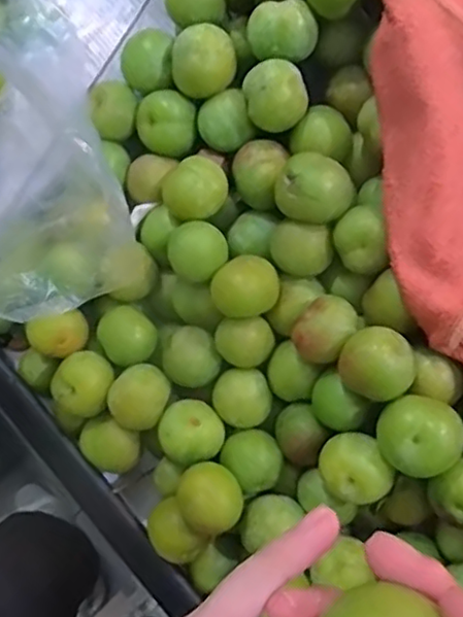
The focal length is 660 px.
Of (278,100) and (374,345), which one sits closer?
(374,345)

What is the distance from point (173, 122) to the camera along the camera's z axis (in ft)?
1.351

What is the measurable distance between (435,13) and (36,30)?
0.912 feet

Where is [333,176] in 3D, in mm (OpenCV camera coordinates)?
(57, -73, 367)

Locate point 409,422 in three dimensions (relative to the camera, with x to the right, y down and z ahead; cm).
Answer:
(9.0, 5.8, 33.5)

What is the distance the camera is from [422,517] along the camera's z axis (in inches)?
14.97

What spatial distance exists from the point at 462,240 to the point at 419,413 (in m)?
0.092

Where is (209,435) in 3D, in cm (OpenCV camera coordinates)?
(-1.3, 7.6, 39.0)

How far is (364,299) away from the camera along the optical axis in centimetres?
37.5

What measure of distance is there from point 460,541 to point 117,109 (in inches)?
12.94

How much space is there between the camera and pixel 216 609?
194mm

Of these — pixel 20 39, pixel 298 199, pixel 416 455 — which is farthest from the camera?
pixel 20 39

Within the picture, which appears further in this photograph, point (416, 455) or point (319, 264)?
point (319, 264)

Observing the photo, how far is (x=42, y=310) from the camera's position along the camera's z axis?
14.67 inches

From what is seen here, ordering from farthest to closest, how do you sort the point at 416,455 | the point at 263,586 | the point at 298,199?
the point at 298,199
the point at 416,455
the point at 263,586

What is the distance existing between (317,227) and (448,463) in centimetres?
14.7

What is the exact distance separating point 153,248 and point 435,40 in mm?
203

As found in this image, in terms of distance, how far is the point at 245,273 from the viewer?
0.382 m

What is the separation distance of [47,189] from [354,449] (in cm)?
26.8

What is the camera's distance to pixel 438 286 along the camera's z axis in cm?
34.1

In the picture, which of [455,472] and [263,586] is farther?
[455,472]

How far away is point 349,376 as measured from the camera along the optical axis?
350 millimetres

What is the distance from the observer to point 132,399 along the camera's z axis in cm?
39.5
